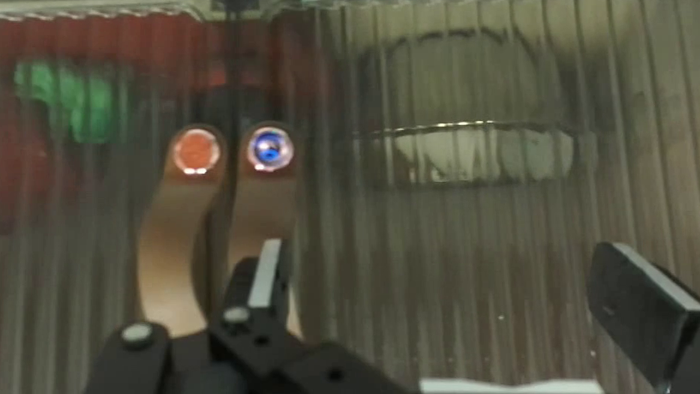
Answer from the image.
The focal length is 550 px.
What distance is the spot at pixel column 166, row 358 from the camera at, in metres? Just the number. 0.101
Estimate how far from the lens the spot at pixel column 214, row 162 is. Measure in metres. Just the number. 0.183
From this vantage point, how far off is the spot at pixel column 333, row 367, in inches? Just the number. 3.6
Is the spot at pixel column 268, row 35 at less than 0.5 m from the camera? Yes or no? yes
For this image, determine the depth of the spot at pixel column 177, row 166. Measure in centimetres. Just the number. 18.2
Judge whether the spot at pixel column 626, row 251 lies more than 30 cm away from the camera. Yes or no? no
